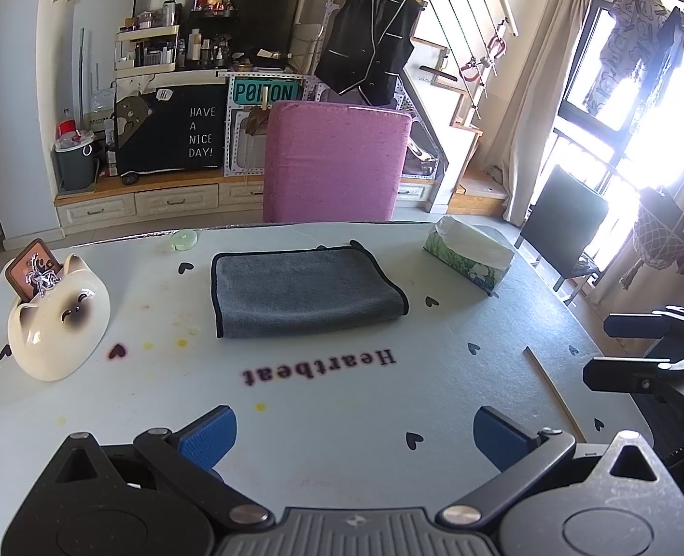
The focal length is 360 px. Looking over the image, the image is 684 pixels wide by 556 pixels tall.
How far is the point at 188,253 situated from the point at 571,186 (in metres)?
1.64

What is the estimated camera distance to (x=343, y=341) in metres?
0.53

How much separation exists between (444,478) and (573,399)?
31.4 cm

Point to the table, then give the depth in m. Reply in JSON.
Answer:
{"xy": [345, 398], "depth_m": 0.451}

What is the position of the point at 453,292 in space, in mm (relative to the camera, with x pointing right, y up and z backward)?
(212, -24, -667)

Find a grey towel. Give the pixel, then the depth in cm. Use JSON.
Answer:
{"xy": [303, 292], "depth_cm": 57.5}

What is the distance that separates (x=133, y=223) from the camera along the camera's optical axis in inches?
70.98

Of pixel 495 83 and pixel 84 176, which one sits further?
pixel 495 83

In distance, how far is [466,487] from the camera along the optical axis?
1.230ft

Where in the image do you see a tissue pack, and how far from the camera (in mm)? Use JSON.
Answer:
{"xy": [472, 255], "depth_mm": 671}

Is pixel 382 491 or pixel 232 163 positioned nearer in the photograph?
pixel 382 491

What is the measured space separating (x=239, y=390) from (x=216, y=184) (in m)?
1.69

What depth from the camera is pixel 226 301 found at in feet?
1.68

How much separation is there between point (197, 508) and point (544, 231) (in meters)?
1.91

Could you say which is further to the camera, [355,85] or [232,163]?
[232,163]

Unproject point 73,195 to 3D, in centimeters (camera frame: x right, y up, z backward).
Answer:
(-149.1, 51.3, -156.2)

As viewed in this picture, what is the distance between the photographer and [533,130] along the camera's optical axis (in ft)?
7.89

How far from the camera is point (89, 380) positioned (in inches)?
15.09

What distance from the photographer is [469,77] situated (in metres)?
1.88

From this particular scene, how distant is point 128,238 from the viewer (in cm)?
61.0

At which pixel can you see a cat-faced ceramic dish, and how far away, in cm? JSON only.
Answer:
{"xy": [59, 320], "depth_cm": 34.7}
